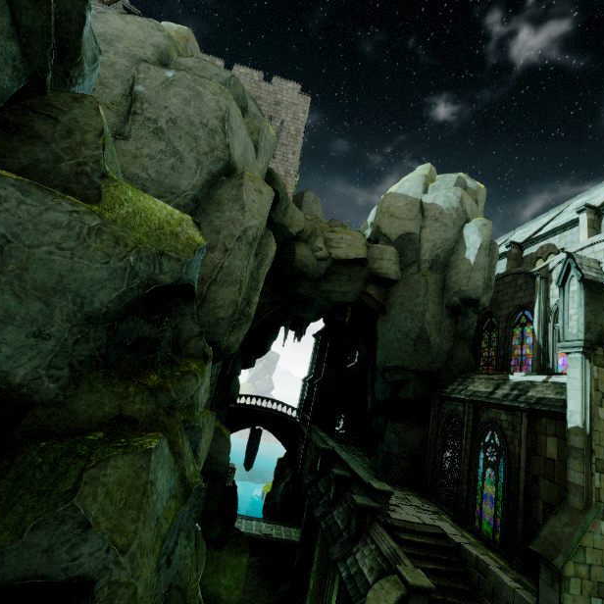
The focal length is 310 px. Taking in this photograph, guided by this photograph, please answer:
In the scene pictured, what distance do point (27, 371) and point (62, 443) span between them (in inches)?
41.9

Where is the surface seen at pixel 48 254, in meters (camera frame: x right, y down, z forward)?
(-3.29, -0.62, 4.08)

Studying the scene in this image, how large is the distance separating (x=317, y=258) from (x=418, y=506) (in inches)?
576

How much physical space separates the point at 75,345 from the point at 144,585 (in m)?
3.13

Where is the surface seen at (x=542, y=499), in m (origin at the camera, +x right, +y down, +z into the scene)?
(8.77, 7.17, 11.47)

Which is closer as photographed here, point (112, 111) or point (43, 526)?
point (43, 526)

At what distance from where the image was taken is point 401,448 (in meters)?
19.4

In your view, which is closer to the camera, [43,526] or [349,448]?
[43,526]

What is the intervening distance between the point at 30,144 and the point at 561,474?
1694cm

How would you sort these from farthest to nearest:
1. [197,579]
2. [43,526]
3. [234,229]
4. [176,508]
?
[234,229] > [197,579] > [176,508] > [43,526]

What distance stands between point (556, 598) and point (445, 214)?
19.0 m

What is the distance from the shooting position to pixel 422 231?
849 inches

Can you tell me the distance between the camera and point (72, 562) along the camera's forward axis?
3265mm

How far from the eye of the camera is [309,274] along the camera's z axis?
1966cm

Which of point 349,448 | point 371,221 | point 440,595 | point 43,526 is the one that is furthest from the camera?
point 371,221

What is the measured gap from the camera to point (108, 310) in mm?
4682

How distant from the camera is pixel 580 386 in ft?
33.9

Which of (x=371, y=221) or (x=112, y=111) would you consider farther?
(x=371, y=221)

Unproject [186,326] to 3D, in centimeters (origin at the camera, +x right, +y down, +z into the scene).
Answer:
(-247, 51, 677)

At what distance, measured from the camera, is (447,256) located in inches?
813

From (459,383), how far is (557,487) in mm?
7791

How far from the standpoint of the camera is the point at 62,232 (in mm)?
4243

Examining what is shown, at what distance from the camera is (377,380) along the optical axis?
22.1m
